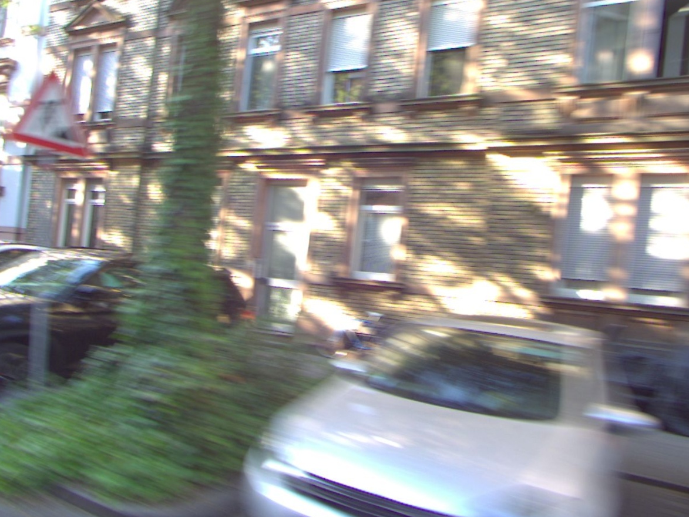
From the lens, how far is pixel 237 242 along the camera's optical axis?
43.9 ft

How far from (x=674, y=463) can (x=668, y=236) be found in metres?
4.26

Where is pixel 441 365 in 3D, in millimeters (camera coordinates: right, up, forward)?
(780, -831, 4636)

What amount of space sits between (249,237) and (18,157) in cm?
904

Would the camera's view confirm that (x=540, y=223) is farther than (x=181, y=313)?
Yes

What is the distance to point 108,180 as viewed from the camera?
15507 millimetres

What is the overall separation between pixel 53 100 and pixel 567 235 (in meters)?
8.15

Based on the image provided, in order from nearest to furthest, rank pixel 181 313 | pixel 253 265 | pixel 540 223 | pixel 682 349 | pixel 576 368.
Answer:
1. pixel 576 368
2. pixel 181 313
3. pixel 682 349
4. pixel 540 223
5. pixel 253 265

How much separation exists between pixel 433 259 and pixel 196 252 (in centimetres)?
707

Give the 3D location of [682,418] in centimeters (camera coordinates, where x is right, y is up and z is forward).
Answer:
(461, -210, 781)

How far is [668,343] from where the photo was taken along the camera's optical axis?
9.07 m

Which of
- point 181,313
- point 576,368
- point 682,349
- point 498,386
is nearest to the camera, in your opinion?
point 576,368

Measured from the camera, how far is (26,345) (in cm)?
539

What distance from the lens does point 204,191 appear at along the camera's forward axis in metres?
4.73

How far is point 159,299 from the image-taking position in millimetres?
4723

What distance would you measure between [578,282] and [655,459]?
13.5ft

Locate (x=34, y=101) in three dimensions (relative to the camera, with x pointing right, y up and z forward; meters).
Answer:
(-2.49, 1.20, 4.73)

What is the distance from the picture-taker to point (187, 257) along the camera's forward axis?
15.3 feet

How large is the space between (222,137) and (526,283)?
268 inches

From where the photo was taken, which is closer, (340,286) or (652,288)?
(652,288)

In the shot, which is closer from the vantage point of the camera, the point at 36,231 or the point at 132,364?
the point at 132,364

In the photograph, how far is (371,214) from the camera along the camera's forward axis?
1215 cm

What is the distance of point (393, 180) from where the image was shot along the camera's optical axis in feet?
39.1
